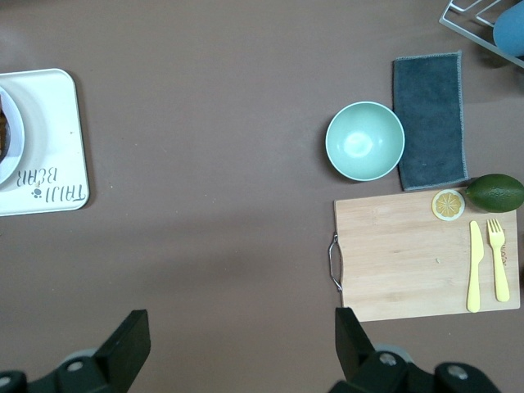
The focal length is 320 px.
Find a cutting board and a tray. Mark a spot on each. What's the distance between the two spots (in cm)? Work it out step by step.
Cutting board: at (408, 255), depth ≈ 59.0 cm
Tray: at (49, 139), depth ≈ 59.7 cm
Offset in the image plane ≈ 71.3 cm
Depth offset = 59.7 − 59.0 = 0.7 cm
Total distance = √(offset in the image plane² + depth offset²) = √(71.3² + 0.7²) = 71.3 cm
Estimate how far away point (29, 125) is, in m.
0.598
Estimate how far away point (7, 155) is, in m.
0.595
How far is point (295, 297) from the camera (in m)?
0.610
